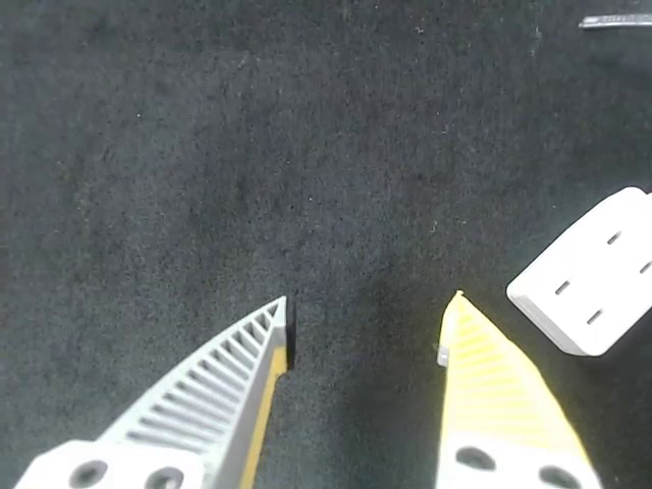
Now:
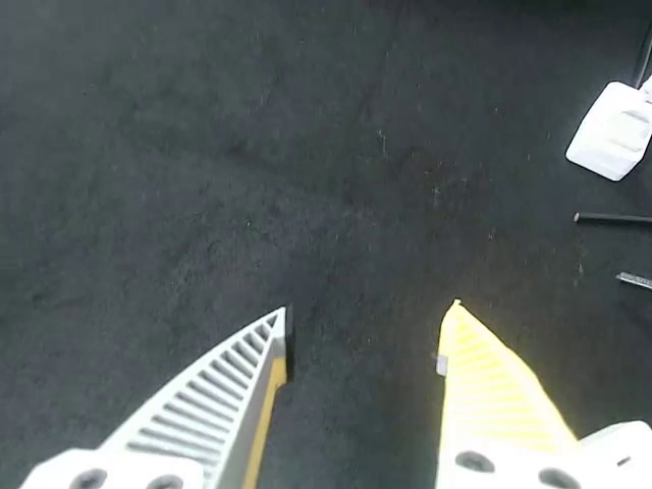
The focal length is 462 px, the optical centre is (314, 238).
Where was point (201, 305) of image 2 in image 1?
[119, 222]
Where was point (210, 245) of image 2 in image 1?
[106, 154]
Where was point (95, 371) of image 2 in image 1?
[37, 324]
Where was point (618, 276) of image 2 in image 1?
[585, 23]
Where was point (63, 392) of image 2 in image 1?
[15, 354]
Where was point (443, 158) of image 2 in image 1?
out of view
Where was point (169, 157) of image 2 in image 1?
[30, 71]
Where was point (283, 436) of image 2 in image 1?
hidden
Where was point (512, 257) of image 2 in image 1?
[453, 44]
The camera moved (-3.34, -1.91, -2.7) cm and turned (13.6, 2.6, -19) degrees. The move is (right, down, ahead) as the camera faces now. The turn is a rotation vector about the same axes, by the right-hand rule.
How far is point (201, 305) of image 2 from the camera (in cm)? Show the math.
Match in image 1: (119, 222)
Lens distortion: small
Corrected for the turn = (119, 222) rotated by (-13.6, -2.6, 19) degrees = (91, 263)
Shift in x = 91 − 201 = -110 px
Pixels from centre = 91 − 314 = -223 px
Depth = (focal length × move right − pixels from centre × move ahead) / shift = (462 × (-3.34) − (-223) × (-2.7)) / (-110) = (-1543.08 − 602.1) / (-110) = -2145.18 / (-110) = 19.5 cm
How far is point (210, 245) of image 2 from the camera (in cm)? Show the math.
Match in image 1: (106, 154)
Lens distortion: small
Corrected for the turn = (106, 154) rotated by (-13.6, -2.6, 19) degrees = (108, 196)
Shift in x = 108 − 210 = -102 px
Pixels from centre = 108 − 314 = -206 px
Depth = (focal length × move right − pixels from centre × move ahead) / shift = (462 × (-3.34) − (-206) × (-2.7)) / (-102) = (-1543.08 − 556.2) / (-102) = -2099.28 / (-102) = 20.6 cm
